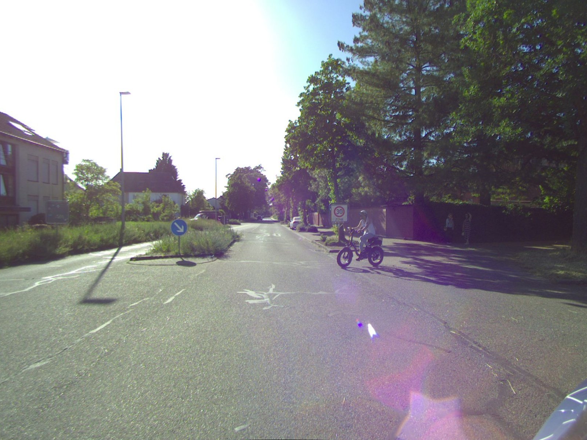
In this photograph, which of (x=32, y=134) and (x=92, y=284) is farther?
(x=32, y=134)

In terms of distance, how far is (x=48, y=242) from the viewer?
13563mm

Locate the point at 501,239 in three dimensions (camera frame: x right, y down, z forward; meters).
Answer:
(11.71, 1.04, 20.80)

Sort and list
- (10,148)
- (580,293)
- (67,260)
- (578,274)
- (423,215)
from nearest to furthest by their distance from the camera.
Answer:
(580,293), (578,274), (67,260), (423,215), (10,148)

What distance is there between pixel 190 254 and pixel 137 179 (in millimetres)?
72774

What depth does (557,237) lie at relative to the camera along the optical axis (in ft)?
76.8

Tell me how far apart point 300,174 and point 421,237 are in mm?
16928

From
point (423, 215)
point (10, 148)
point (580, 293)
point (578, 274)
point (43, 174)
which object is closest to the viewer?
point (580, 293)

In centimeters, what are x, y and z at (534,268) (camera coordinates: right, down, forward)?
(687, 133, 1056)

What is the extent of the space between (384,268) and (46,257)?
11.7 m

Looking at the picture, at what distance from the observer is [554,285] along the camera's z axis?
335 inches

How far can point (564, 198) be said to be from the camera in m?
26.2

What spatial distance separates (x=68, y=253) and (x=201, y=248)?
5722mm

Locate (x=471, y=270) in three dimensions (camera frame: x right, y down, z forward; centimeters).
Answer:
(507, 139, 1048)

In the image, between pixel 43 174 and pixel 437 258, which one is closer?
pixel 437 258

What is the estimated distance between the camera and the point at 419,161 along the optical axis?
17086mm

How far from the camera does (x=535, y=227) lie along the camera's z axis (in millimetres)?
26090

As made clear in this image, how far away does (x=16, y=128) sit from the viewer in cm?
2668

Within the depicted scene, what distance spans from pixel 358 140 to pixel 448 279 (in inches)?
443

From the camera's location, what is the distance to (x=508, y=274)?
33.0 feet

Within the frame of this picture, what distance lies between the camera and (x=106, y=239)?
1725 centimetres

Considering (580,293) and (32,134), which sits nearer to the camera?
(580,293)

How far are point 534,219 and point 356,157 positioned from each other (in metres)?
17.1
